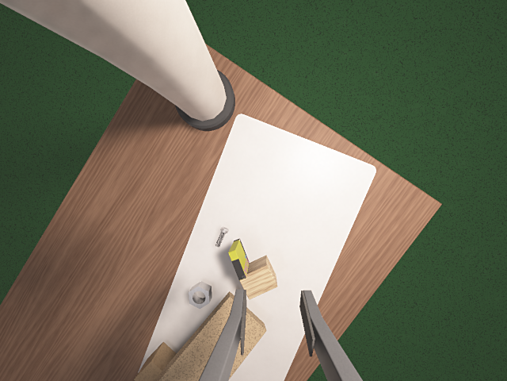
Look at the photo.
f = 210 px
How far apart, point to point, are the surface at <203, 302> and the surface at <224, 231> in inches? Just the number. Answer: 4.7
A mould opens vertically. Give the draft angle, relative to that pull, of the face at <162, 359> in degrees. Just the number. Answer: 0
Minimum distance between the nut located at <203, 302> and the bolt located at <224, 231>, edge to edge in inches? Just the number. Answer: 2.7
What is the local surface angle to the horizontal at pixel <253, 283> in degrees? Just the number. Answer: 0
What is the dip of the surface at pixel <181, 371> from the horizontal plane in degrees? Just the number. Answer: 15
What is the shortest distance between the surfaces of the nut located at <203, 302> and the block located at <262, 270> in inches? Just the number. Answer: 2.3
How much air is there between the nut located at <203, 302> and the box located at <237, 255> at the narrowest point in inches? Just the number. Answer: 2.6
